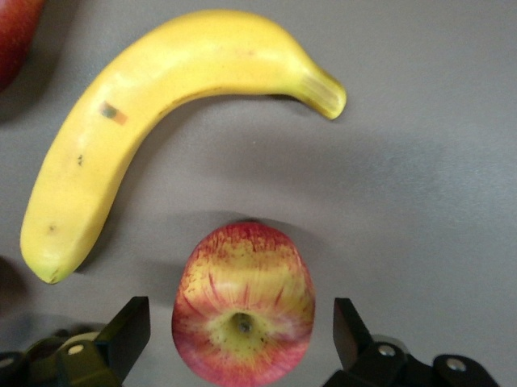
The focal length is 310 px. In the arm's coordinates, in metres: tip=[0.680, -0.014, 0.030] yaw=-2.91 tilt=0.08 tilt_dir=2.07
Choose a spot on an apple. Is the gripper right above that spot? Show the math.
Apple: at (243, 314)
Spot straight below the gripper: (241, 315)
Gap right in the image ~ 0.002 m
Gap up in the image ~ 0.015 m
Image right, in the arm's axes = (cos(yaw), sin(yaw)) = (cos(-2.91), sin(-2.91)) = (-0.973, -0.230)
Image up, in the arm's axes = (-sin(yaw), cos(yaw)) = (0.230, -0.973)
Move = gap right * image right + gap up * image up = 0.002 * (-0.973, -0.230) + 0.015 * (0.230, -0.973) = (0.002, -0.015) m
Goal = tip + move = (0.680, -0.014) + (0.002, -0.015) = (0.682, -0.029) m
Distance to move = sqrt(0.002**2 + (-0.015)**2) = 0.015 m
Lined up (within 0.02 m)? 0.015 < 0.02, so yes
